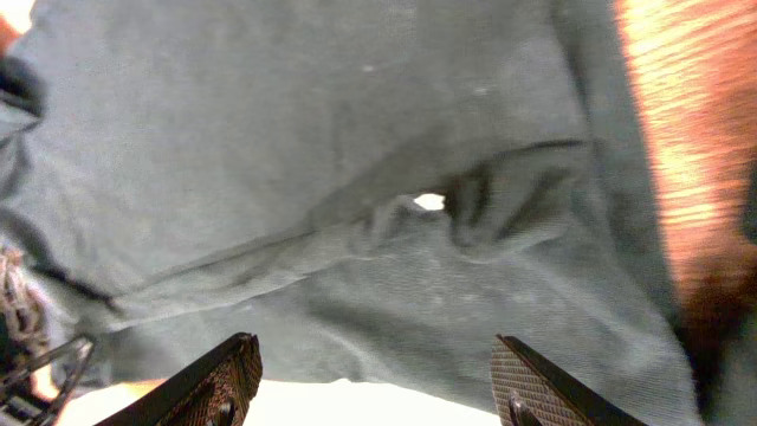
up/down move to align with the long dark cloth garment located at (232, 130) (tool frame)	2.8 cm up
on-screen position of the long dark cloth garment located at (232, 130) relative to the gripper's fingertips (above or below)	Above
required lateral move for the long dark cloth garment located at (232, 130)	Left
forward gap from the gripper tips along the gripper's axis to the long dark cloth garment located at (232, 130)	12.0 cm
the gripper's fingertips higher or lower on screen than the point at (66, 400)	Higher
